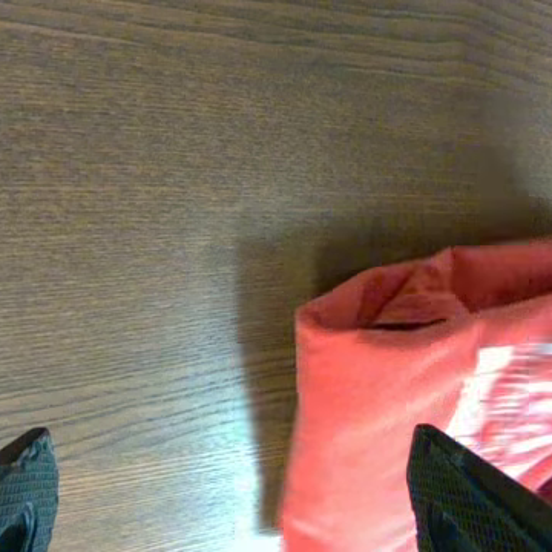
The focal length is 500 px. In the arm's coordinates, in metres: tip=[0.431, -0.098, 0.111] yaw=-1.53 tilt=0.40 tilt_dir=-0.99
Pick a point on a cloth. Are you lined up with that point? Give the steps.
Cloth: pixel (512, 344)
Going straight down, the gripper lands at: (134, 287)
Error right in the picture ≈ 0.163 m
Error up in the picture ≈ -0.029 m
Picture right, in the arm's axes = (cos(yaw), sin(yaw)) = (cos(-1.53), sin(-1.53)) = (0.041, -0.999)
Picture up, in the arm's axes = (-sin(yaw), cos(yaw)) = (0.999, 0.041)
Move = error right × picture right + error up × picture up = 0.163 × (0.041, -0.999) + (-0.029) × (0.999, 0.041) = (-0.022, -0.164) m
New position = tip + move = (0.431, -0.098) + (-0.022, -0.164) = (0.409, -0.262) m
Length of the move = √((-0.022)² + (-0.164)²) = 0.165 m
Lined up (within 0.02 m)? 0.165 ≥ 0.02, so no
